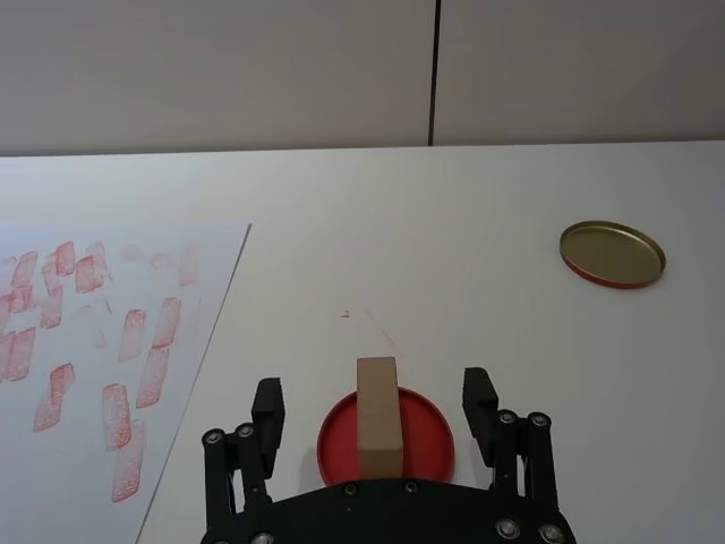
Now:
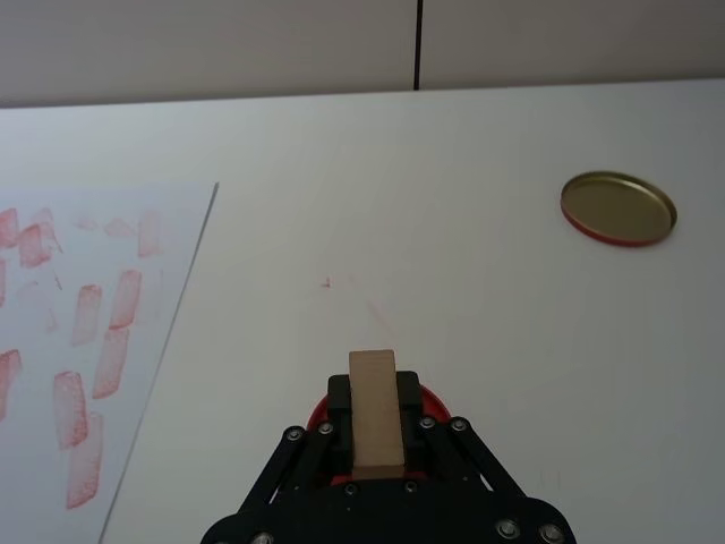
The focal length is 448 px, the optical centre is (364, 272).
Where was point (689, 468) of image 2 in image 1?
[675, 488]
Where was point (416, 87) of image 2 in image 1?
[430, 143]
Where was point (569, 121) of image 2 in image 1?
[568, 176]
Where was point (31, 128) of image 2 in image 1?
[88, 172]
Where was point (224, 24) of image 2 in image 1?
[263, 87]
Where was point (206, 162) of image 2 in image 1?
[241, 205]
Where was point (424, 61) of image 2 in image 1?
[437, 121]
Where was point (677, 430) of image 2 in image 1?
[665, 453]
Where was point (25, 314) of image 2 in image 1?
[79, 333]
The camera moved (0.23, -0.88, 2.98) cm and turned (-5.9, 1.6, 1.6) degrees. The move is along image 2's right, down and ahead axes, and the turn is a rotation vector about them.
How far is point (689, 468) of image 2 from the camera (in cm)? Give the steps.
In image 1: (675, 488)
Lens distortion: small
Without the rotation = (675, 488) rotated by (5.9, -1.6, -1.6) degrees = (650, 422)
Disparity in y = 422 - 468 = -46 px
Pixels from centre = 422 - 272 = 150 px
Depth = (focal length × move down - pixels from centre × move ahead) / disparity = (448 × (-0.88) - 150 × 2.98) / (-46) = (-394.24 - 447) / (-46) = -841.24 / (-46) = 18.3 cm
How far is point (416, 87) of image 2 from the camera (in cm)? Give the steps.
In image 1: (430, 143)
Lens distortion: small
Without the rotation = (430, 143) rotated by (5.9, -1.6, -1.6) degrees = (415, 90)
Disparity in y = 90 - 87 = 3 px, too small to triangulate
Depth ≈ 37.1 cm
